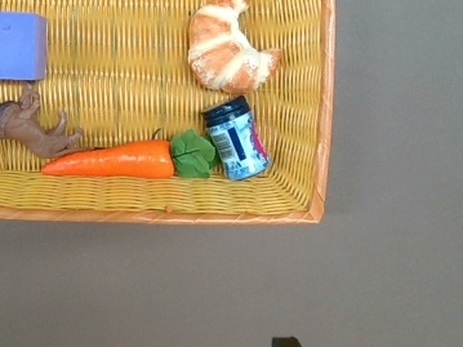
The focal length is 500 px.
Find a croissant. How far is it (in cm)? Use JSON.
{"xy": [225, 62], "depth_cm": 48.3}
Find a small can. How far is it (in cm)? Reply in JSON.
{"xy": [230, 123], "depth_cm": 49.3}
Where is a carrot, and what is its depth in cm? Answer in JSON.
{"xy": [138, 159], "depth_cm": 51.2}
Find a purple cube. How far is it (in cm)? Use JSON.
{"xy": [7, 39], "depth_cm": 46.4}
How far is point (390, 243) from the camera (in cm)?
56.0
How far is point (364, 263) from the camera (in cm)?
56.5
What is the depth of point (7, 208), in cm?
49.5
